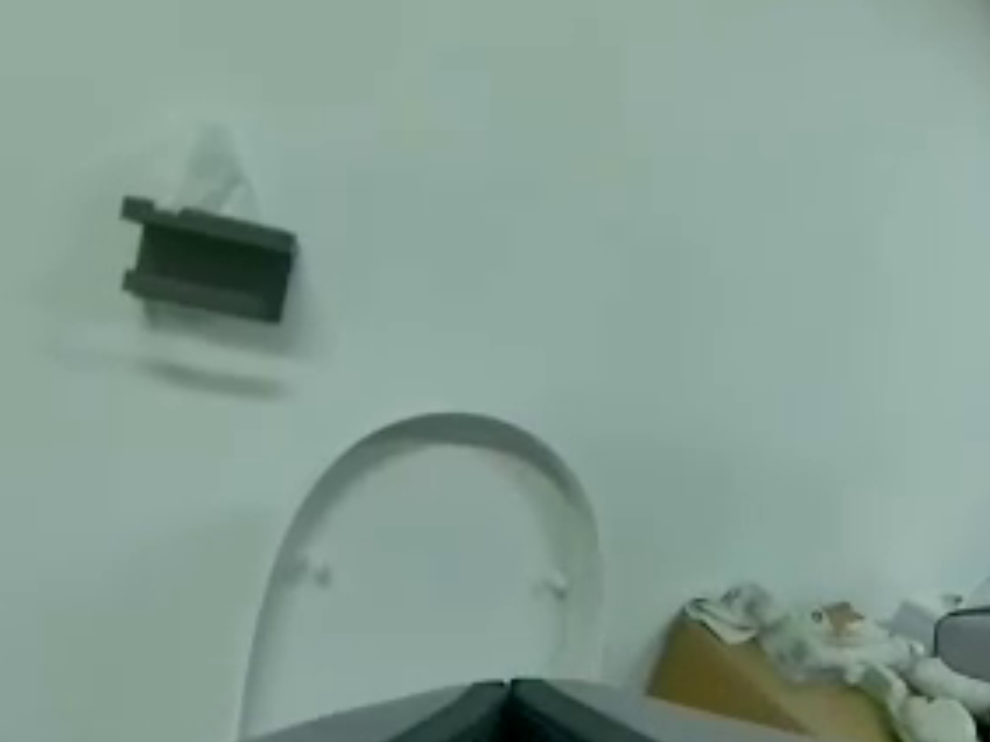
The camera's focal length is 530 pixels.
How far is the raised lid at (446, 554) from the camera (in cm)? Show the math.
True span ≈ 33.1 cm
Edges: (266, 587), (597, 528)
Apparent span = √((597 - 266)² + (587 - 528)²) = 336 px
Depth = focal length × true span / apparent span = 530 × 33.1 / 336 = 52.2 cm
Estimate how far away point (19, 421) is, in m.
0.483
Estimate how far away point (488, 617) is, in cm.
53.0
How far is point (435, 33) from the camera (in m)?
0.525
